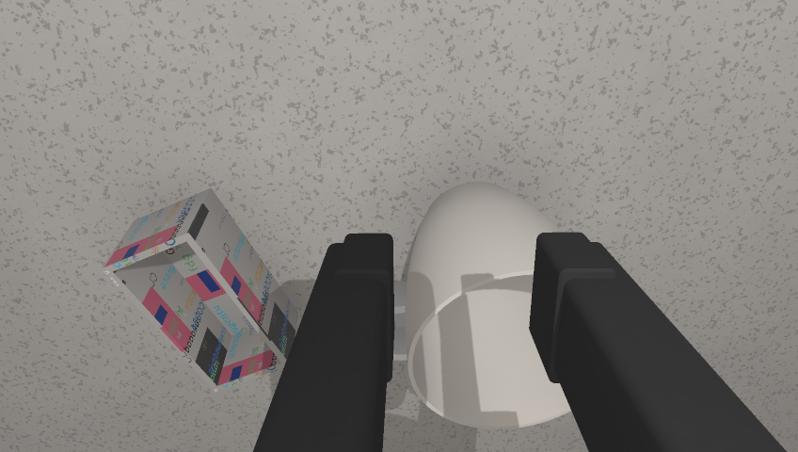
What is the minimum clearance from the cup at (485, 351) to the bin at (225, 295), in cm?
about 7.6 cm
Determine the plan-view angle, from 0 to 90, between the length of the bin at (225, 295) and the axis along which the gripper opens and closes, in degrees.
about 68 deg
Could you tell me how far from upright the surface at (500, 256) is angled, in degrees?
about 1 deg
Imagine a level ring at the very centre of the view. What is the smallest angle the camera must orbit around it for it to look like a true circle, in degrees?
about 32 deg
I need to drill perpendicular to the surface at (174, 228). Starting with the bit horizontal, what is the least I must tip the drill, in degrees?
about 0 deg
